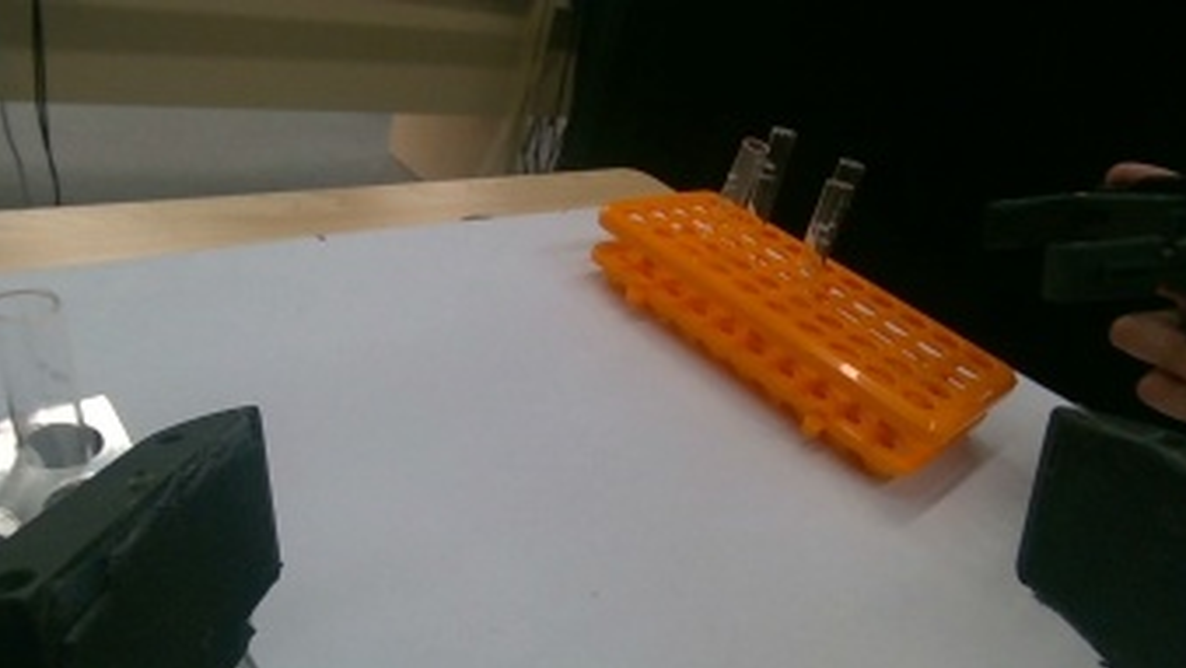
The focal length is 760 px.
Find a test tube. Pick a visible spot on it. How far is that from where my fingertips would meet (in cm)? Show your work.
Where the fingertips would meet: pixel (634, 433), depth ~ 11.2 cm
Test tube: pixel (22, 316), depth ~ 16.4 cm
Forward = object depth - fingertip depth = 16.4 - 11.2 = 5.2 cm
Right of the fingertips ~ -12.8 cm
Down from the fingertips ~ -2.5 cm
Distance = sqrt(forward**2 + right**2 + down**2) = sqrt(5.2**2 + (-12.8)**2 + (-2.5)**2) = 14.0 cm
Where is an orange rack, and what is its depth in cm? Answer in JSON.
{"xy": [883, 382], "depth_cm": 38.8}
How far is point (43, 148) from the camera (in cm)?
136.9
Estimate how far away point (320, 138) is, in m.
2.254
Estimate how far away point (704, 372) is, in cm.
44.2
